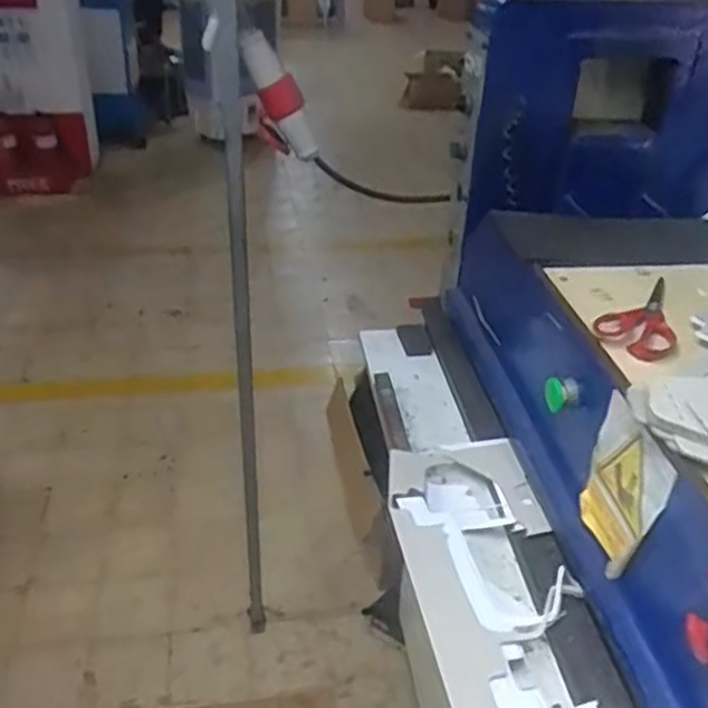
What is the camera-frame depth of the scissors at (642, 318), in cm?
86.5
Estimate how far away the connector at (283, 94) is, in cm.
125.7
